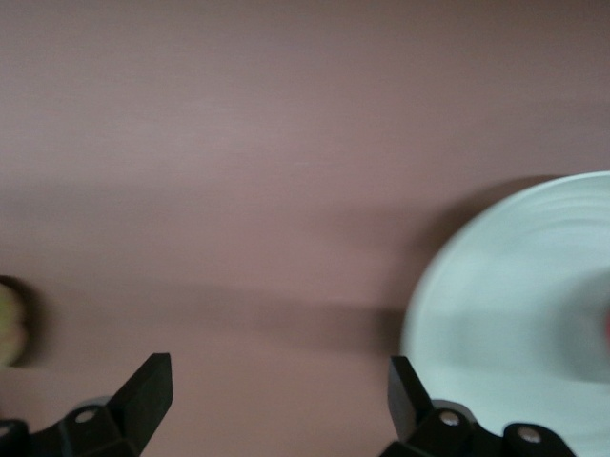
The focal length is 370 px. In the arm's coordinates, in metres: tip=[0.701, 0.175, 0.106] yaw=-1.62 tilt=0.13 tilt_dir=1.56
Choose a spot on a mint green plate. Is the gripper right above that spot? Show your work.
Mint green plate: pixel (505, 337)
Going straight down, the gripper lands at: (310, 294)
Error right in the picture: about 0.135 m
Error up in the picture: about -0.027 m
Picture right, in the arm's axes = (cos(yaw), sin(yaw)) = (cos(-1.62), sin(-1.62)) = (-0.049, -0.999)
Picture up, in the arm's axes = (-sin(yaw), cos(yaw)) = (0.999, -0.049)
Move = error right * picture right + error up * picture up = 0.135 * (-0.049, -0.999) + (-0.027) * (0.999, -0.049) = (-0.034, -0.134) m
Goal = tip + move = (0.701, 0.175) + (-0.034, -0.134) = (0.667, 0.041) m
Distance to move = sqrt((-0.034)^2 + (-0.134)^2) = 0.138 m
Lined up (within 0.02 m)? 0.138 >= 0.02, so no
